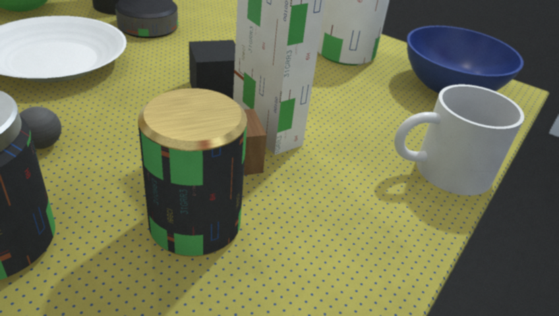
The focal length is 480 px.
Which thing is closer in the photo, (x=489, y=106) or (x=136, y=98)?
(x=489, y=106)

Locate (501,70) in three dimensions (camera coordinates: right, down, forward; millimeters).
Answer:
(290, -115, 621)

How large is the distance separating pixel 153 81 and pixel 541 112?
6.021 feet

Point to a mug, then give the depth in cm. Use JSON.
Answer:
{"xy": [461, 141], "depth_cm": 42.6}

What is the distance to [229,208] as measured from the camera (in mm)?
349

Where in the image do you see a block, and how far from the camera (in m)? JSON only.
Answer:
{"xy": [212, 66], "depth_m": 0.516}

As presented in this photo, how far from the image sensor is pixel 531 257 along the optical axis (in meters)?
1.29

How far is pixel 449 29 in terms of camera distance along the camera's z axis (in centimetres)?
65.6

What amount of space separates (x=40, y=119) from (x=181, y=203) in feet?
0.62

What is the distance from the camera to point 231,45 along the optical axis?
548mm

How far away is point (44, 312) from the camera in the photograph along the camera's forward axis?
31.8 centimetres

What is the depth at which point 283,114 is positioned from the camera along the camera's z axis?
1.480ft

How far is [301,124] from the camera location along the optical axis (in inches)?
18.72

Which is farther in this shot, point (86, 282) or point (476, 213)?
point (476, 213)

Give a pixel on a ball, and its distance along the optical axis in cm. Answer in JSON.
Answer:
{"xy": [42, 126], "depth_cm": 42.8}

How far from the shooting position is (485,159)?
431 millimetres

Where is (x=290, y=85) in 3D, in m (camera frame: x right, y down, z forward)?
(0.010, -0.066, 0.435)

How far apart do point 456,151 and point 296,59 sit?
16.7 centimetres

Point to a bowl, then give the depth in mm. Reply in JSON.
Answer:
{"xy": [461, 57], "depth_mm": 661}

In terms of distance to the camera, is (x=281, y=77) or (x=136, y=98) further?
(x=136, y=98)

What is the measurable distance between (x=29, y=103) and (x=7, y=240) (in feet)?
0.80
